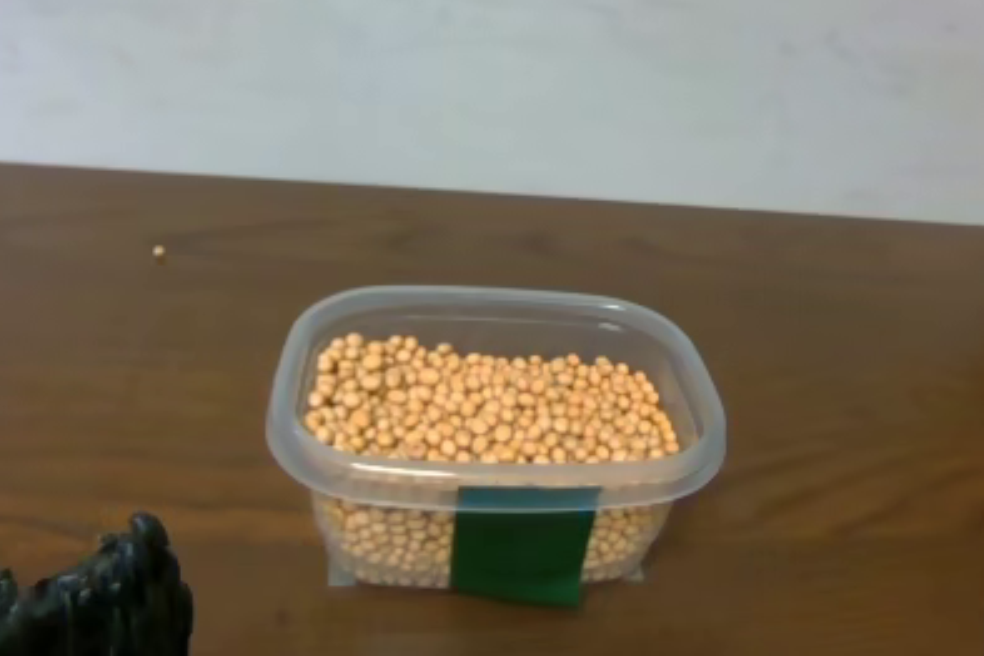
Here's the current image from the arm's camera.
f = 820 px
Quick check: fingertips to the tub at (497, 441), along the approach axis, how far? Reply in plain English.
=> The remaining forward travel before the fingers are even with the tub at (497, 441) is 6.9 inches.
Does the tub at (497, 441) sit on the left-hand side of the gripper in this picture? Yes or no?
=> yes
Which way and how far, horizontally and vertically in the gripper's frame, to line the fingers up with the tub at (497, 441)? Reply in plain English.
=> To line the gripper up with the tub at (497, 441) in its own frame, it should move 1.1 inches to the left and 3.7 inches down.
